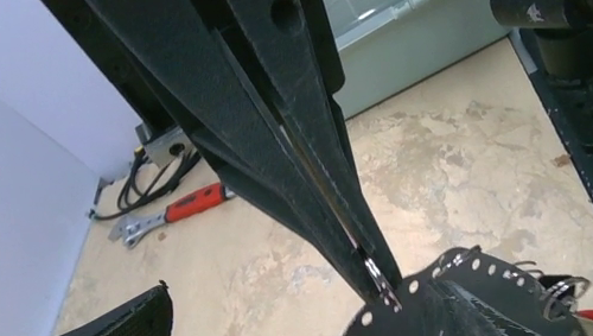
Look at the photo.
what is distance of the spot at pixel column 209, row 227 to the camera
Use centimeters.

67.4 centimeters.

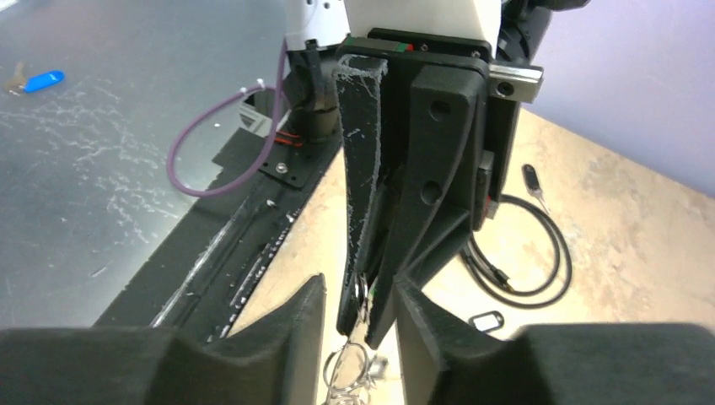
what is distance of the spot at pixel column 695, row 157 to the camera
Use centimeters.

63.1 centimeters.

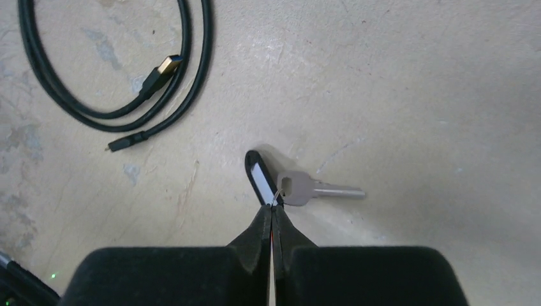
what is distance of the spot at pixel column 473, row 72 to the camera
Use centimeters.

13.8 centimeters.

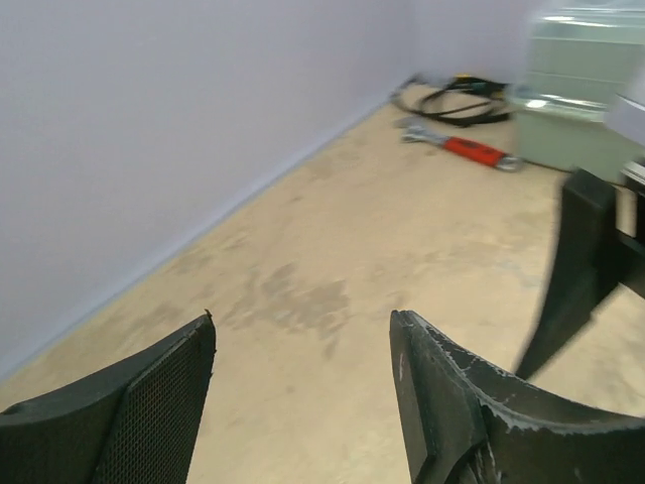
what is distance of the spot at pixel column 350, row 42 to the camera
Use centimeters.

81.8 centimeters.

